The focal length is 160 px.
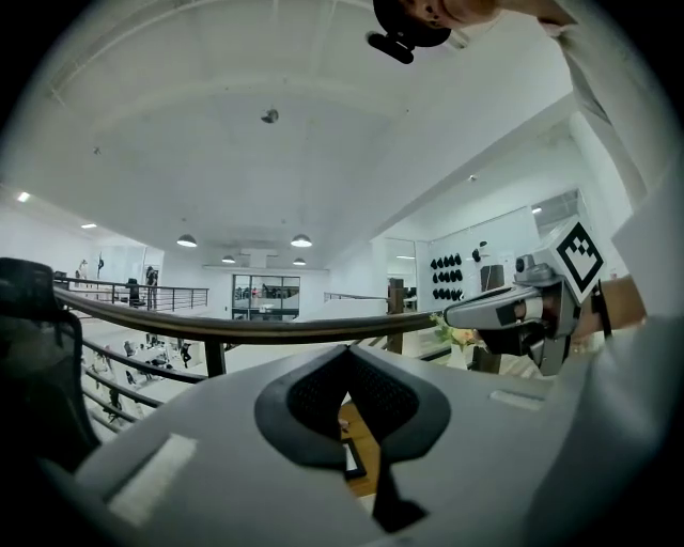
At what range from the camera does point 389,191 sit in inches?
88.68

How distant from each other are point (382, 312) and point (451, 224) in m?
2.705

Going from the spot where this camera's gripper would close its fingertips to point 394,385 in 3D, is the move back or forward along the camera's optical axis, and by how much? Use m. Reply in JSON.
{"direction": "back", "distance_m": 0.047}

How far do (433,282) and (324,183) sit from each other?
354.4cm

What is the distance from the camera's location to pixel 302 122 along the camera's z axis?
187.8 cm

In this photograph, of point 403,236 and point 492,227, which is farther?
point 403,236

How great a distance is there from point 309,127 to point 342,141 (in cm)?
59.2

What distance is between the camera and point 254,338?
440 millimetres

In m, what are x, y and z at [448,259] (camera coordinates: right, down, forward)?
(2.416, -0.255, 3.380)

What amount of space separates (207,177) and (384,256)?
4.258m

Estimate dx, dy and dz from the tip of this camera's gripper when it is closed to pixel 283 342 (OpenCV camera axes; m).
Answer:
(-0.200, 0.176, 0.358)

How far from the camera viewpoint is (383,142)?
2286 mm

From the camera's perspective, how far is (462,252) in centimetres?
302.4

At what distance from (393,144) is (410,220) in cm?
189.2

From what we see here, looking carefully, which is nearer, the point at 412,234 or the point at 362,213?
the point at 362,213

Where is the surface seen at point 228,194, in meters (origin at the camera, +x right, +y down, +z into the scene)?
(-2.799, -1.813, 3.195)

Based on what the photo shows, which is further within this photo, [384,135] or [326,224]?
[326,224]

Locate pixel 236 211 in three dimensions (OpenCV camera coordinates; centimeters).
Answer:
(-296.4, -163.0, 382.7)

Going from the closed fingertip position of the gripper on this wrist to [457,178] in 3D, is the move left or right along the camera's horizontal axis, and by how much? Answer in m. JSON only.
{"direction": "right", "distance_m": 1.105}

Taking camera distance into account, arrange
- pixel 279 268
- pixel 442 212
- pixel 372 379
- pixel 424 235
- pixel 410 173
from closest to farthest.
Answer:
1. pixel 372 379
2. pixel 410 173
3. pixel 442 212
4. pixel 424 235
5. pixel 279 268

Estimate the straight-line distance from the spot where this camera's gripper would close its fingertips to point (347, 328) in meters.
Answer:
0.440

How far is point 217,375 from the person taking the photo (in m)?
0.399

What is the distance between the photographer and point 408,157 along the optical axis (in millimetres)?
1789

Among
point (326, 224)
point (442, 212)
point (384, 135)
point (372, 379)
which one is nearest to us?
point (372, 379)

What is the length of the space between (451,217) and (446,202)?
39.8 cm

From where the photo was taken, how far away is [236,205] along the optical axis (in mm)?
3632

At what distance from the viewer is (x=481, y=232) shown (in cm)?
259.1
